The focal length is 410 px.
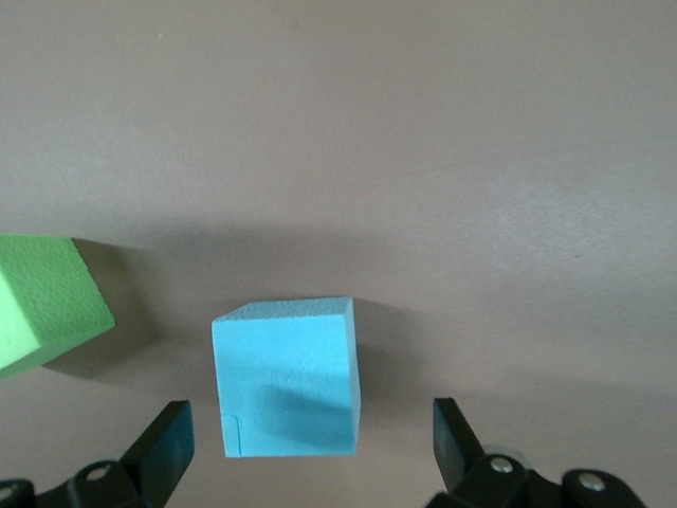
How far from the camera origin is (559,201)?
0.705ft

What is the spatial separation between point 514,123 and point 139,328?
241 millimetres

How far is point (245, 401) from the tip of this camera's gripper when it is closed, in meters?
0.032

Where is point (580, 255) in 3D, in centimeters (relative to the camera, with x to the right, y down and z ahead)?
(12.6, 0.0, 21.5)

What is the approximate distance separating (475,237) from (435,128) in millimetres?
62

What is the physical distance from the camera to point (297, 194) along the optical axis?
0.749 ft

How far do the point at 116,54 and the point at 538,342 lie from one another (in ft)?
0.943

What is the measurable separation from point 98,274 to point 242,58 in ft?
0.497

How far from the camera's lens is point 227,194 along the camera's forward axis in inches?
9.13

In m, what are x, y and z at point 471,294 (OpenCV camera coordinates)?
(0.070, 0.021, 0.221)

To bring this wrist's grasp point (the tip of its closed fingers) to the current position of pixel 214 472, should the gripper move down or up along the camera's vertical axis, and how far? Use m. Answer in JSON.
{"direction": "down", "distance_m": 0.069}

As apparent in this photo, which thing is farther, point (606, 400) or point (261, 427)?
point (606, 400)

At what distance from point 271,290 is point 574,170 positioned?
0.576ft

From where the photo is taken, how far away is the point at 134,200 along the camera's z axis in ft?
0.779

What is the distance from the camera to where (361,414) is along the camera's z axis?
23.0 cm

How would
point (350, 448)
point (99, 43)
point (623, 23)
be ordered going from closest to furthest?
point (350, 448)
point (623, 23)
point (99, 43)

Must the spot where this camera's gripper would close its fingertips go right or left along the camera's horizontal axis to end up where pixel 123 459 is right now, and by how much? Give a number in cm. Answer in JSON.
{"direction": "left", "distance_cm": 5.0}

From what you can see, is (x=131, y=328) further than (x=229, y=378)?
Yes

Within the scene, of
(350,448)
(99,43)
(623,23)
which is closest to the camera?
(350,448)

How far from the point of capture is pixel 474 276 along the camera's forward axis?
0.724 feet

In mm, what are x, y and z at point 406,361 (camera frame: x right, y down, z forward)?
(36, 58, 226)

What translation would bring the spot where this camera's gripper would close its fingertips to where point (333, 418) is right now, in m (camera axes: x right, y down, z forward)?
(0.008, 0.009, 0.008)

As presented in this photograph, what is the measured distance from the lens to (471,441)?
0.118 meters

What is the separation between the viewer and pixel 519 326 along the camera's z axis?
220 mm

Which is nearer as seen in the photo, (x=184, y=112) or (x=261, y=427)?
(x=261, y=427)

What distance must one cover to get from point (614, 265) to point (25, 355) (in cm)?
29.3

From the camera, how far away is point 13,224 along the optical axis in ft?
0.805
